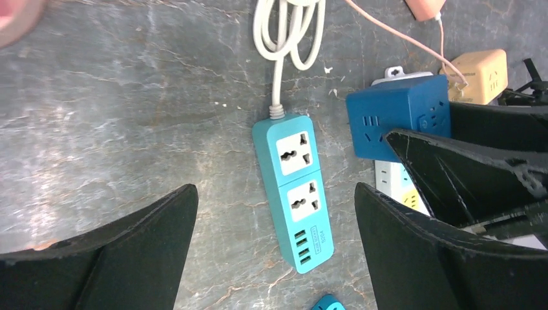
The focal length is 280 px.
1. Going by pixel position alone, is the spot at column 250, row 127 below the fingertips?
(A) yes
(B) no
(B)
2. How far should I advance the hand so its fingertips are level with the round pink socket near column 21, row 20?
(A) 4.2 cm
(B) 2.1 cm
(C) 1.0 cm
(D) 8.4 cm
(D)
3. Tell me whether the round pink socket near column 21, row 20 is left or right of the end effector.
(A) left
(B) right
(A)
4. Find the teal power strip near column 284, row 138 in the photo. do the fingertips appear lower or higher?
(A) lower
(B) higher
(A)
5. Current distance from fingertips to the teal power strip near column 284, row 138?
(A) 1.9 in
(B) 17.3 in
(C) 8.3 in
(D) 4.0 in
(D)
